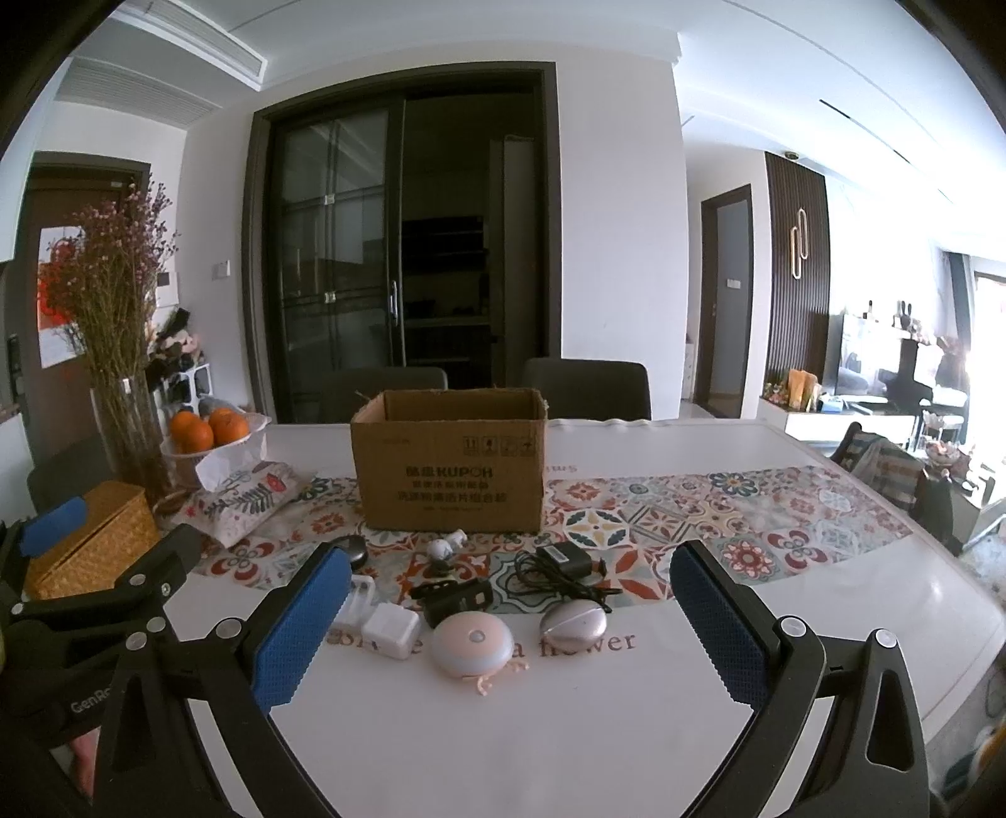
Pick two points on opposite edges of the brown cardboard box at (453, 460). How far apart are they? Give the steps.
Real span ≈ 22.5 cm
Opposite edges: (354, 460), (542, 460)
Apparent span = 542 - 354 = 188 px
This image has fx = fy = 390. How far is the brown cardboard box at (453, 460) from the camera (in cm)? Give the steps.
Distance = focal length × real span / apparent span = 390 × 22.5 / 188 = 46.7 cm
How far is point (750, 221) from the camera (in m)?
2.31
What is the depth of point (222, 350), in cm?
163.0
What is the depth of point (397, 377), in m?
0.95
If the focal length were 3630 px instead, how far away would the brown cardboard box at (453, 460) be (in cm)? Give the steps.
Distance = focal length × real span / apparent span = 3630 × 22.5 / 188 = 434.4 cm
